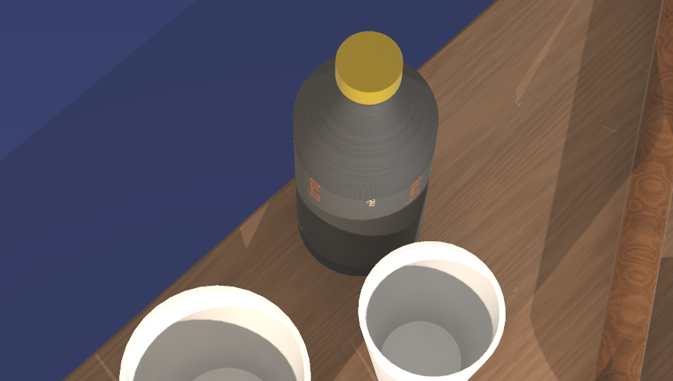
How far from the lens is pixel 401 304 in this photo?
82.8 centimetres

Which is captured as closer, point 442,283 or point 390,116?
point 390,116

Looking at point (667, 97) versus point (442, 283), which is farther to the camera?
point (667, 97)

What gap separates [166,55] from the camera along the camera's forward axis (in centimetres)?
164.9

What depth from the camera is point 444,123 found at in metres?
0.902

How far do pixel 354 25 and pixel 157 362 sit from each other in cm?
91.8

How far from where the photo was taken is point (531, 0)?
93.1 centimetres

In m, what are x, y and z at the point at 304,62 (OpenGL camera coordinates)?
(-0.034, 0.135, -1.647)

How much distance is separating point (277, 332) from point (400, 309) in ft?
0.285

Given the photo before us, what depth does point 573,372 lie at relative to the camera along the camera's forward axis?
850 mm

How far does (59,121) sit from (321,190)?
904 mm

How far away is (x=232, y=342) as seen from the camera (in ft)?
2.674

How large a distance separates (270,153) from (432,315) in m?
0.780

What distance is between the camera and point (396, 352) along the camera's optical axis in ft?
2.786

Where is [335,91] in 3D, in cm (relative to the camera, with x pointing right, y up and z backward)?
(-0.1, 4.5, -71.5)

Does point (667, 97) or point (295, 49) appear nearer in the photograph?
point (667, 97)

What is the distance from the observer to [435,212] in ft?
2.896
